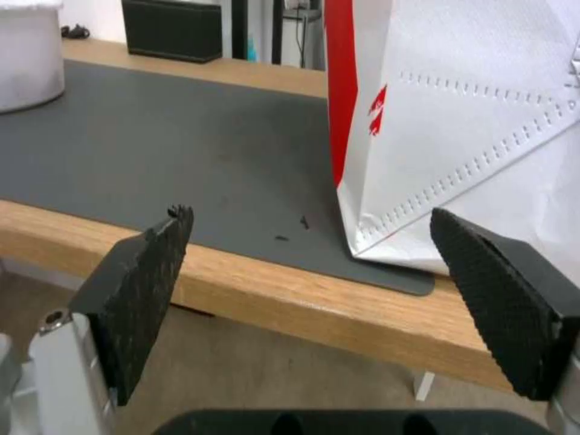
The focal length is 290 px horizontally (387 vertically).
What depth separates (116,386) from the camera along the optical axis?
0.081 m

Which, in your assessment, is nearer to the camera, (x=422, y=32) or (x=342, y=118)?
(x=422, y=32)

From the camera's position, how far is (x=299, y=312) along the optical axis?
0.771 feet

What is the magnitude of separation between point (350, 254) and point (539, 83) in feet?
0.515

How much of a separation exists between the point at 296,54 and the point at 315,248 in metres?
1.756

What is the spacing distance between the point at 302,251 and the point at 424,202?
0.104 m

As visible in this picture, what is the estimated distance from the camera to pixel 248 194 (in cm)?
31.5

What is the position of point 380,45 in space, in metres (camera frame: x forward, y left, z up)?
(0.193, -0.059, 0.085)

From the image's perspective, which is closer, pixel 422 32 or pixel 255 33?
pixel 422 32

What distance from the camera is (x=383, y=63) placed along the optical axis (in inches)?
7.62

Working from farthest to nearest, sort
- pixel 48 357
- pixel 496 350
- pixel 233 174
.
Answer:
pixel 233 174 > pixel 496 350 > pixel 48 357

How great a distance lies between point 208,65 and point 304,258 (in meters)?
0.590

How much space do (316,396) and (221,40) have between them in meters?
0.939

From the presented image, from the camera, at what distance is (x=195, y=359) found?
1146mm

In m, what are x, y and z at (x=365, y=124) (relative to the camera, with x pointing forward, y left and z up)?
(0.219, -0.055, 0.052)

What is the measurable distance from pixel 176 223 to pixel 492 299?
114 mm

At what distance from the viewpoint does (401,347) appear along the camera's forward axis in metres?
0.230

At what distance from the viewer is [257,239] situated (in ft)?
0.876

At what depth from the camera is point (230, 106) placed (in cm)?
49.5

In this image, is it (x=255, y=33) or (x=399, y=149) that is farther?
(x=255, y=33)

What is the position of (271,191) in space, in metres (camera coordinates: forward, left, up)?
(0.325, 0.021, 0.022)

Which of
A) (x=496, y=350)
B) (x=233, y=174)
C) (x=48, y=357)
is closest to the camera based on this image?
(x=48, y=357)

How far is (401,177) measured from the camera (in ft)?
0.716
